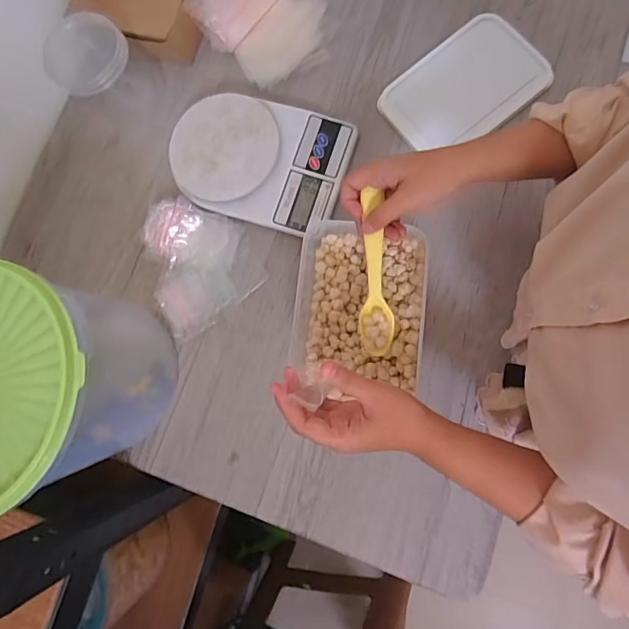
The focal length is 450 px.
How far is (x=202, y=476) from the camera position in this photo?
55.2 centimetres

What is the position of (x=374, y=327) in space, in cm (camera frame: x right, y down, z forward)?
(5.9, 1.0, 41.5)

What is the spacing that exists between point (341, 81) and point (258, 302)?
297 mm

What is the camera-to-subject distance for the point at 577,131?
0.325 m

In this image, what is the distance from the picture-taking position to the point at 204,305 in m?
0.563

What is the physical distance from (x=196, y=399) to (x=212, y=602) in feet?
2.713

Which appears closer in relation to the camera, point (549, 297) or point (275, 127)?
point (549, 297)

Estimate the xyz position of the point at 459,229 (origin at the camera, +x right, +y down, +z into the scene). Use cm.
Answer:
(17.1, -10.0, 49.7)

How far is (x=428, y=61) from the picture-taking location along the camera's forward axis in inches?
19.88

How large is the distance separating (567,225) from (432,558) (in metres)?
0.364

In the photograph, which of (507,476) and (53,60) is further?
(53,60)

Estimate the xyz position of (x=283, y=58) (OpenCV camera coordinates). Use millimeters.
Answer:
(-35, -322, 545)

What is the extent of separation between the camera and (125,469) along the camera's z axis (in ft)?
1.903

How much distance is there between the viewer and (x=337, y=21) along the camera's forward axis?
54.6cm

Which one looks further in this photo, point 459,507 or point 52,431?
point 459,507

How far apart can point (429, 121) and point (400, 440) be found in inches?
14.32

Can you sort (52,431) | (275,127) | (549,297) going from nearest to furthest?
(549,297) → (52,431) → (275,127)

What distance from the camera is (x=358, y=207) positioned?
1.302 ft

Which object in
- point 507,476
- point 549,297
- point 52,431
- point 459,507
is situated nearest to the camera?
point 549,297

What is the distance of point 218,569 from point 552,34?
1.289m

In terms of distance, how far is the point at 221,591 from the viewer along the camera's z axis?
1.177 meters

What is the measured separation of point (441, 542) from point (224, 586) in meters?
0.883

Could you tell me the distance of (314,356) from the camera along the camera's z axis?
1.554 ft
